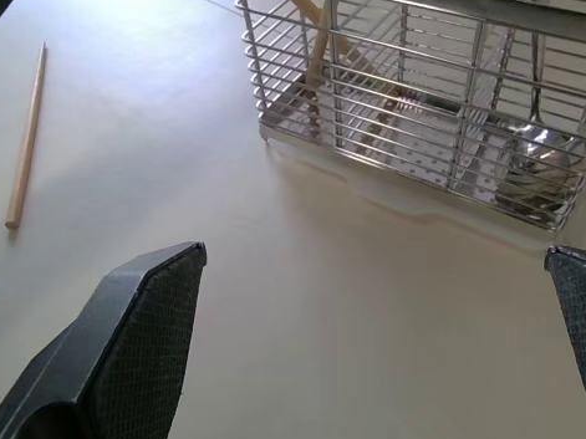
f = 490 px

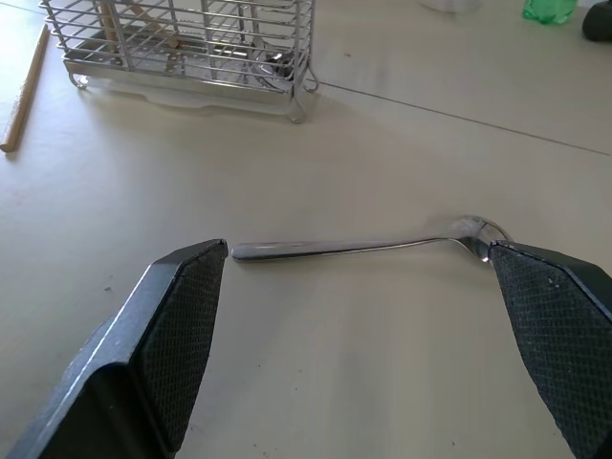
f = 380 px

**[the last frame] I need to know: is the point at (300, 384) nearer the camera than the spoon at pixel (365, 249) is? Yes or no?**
yes

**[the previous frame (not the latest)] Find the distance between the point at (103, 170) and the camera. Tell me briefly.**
About 35.9 cm.

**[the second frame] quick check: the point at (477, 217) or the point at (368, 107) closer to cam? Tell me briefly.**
Closer: the point at (477, 217)

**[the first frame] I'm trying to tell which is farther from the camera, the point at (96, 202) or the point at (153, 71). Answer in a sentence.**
That's the point at (153, 71).

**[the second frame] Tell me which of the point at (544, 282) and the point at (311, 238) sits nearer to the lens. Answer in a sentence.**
The point at (544, 282) sits closer.

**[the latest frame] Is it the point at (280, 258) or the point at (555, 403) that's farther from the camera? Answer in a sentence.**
The point at (280, 258) lies farther out.

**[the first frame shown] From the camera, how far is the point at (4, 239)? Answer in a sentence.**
The camera is 32.3 cm from the point at (4, 239).

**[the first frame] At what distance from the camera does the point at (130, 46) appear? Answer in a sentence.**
It's 48.5 cm away.

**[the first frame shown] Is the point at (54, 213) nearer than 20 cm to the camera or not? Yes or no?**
no

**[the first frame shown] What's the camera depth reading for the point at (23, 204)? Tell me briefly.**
34.4 cm or so.

